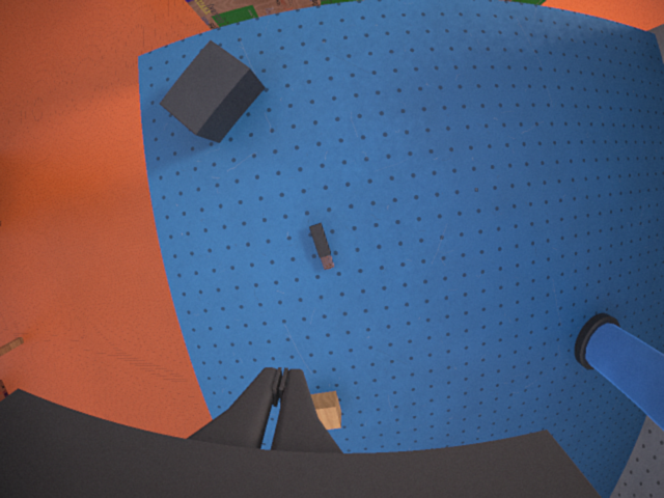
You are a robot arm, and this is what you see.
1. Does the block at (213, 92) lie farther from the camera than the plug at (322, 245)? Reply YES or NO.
NO
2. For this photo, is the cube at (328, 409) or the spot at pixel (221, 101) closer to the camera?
The spot at pixel (221, 101)
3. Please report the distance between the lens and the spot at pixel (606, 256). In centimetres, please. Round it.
37 centimetres
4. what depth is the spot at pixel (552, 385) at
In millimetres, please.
411 millimetres
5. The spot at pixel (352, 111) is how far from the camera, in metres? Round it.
0.35 metres
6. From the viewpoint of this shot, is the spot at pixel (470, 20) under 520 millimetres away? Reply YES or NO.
YES
